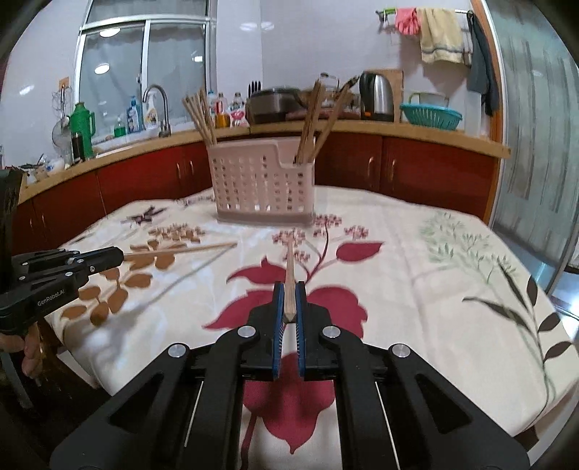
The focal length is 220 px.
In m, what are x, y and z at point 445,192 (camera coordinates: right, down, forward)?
(0.469, -0.123, 0.547)

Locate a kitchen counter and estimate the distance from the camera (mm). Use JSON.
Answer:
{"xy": [416, 134], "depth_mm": 533}

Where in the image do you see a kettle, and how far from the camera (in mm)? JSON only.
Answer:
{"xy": [376, 96], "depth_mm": 709}

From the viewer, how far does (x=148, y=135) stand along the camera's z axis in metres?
1.13

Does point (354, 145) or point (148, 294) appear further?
point (354, 145)

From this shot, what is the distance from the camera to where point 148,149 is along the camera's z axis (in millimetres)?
734

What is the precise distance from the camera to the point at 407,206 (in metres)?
0.47

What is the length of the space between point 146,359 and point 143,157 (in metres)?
0.86

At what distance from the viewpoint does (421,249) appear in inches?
11.71

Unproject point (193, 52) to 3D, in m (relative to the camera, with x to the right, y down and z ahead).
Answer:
(-0.788, -1.478, 1.242)

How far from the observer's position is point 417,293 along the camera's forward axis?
0.22 m

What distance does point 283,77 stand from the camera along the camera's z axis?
1438 mm

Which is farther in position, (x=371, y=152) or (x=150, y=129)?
(x=150, y=129)

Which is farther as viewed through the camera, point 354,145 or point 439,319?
point 354,145

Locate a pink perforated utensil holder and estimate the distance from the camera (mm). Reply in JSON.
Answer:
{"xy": [262, 188], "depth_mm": 361}

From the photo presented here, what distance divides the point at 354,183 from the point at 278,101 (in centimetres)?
70.2

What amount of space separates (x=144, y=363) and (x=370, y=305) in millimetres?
229

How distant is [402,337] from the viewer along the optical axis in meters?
0.17

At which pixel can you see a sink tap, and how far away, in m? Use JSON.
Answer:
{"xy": [165, 113], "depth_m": 1.068}

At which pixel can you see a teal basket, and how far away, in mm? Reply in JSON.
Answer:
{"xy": [430, 116], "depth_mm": 683}

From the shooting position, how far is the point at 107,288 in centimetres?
23.3

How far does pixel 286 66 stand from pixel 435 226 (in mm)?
1656
